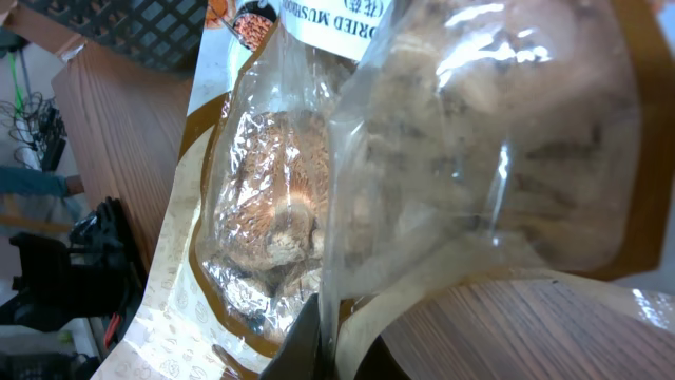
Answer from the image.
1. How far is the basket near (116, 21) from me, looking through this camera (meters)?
About 0.432 m from the camera.
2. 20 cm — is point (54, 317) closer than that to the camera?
No.
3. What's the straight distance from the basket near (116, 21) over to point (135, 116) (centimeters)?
Best guess: 19.6 cm.
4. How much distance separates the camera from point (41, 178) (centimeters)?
That's 187.9 cm.
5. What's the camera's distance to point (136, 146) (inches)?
That's 22.5 in.
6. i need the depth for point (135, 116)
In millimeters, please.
Depth: 594 mm.
